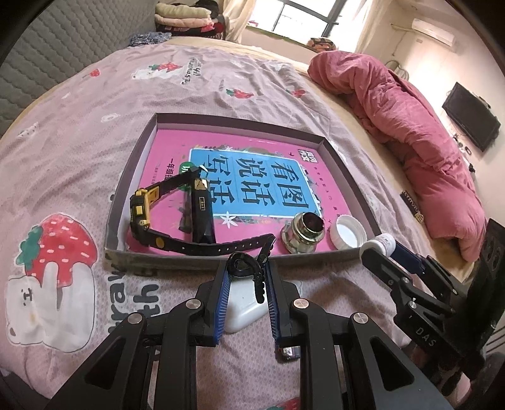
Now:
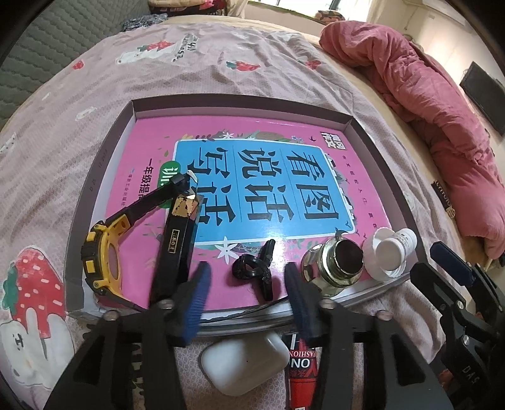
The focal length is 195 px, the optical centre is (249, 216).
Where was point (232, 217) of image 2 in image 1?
[232, 200]
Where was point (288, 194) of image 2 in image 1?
[271, 189]
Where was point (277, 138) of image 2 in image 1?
[264, 152]
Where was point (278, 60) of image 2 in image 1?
[268, 89]
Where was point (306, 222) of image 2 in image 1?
[284, 207]
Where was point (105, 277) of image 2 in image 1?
[148, 219]
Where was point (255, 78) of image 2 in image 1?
[249, 105]
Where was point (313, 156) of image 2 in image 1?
[290, 166]
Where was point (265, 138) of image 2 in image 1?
[255, 152]
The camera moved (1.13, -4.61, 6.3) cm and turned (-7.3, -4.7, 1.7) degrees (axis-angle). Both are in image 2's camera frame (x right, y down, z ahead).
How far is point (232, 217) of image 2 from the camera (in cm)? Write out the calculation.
In image 1: (232, 200)
Lens distortion: small
Without the rotation = (232, 200) rotated by (7.3, 4.7, -1.7) degrees = (247, 175)
Parallax in y = 175 − 217 = -42 px
Pixels from centre = 175 − 216 = -41 px
Depth = (focal length × move down − pixels from centre × move ahead) ÷ parallax = (195 × (-4.61) − (-41) × 6.3) ÷ (-42) = (-898.95 − (-258.3)) ÷ (-42) = -640.65 ÷ (-42) = 15.3 cm
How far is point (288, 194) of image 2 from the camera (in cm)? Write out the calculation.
In image 1: (271, 189)
Lens distortion: small
Without the rotation = (271, 189) rotated by (7.3, 4.7, -1.7) degrees = (287, 162)
Parallax in y = 162 − 194 = -32 px
Pixels from centre = 162 − 216 = -54 px
Depth = (focal length × move down − pixels from centre × move ahead) ÷ parallax = (195 × (-4.61) − (-54) × 6.3) ÷ (-32) = (-898.95 − (-340.2)) ÷ (-32) = -558.75 ÷ (-32) = 17.5 cm
